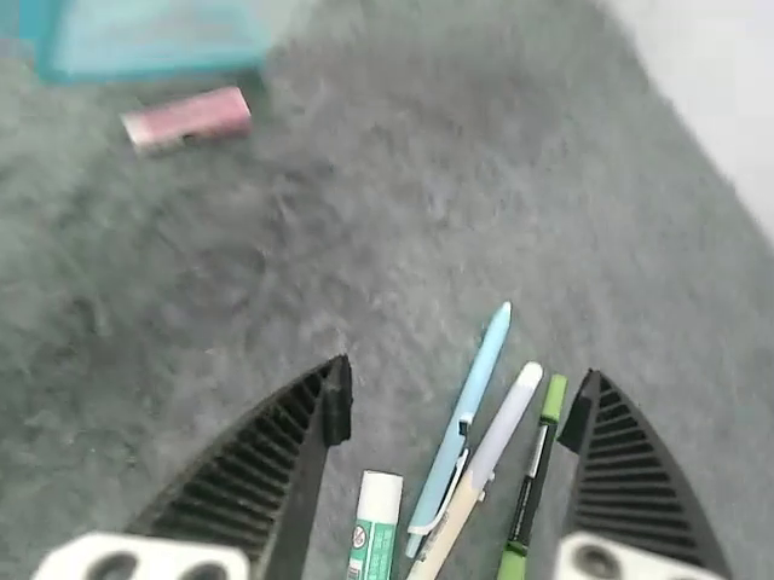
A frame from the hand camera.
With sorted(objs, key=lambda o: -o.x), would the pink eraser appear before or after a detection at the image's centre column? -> after
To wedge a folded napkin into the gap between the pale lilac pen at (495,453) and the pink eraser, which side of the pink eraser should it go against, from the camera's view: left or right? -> right
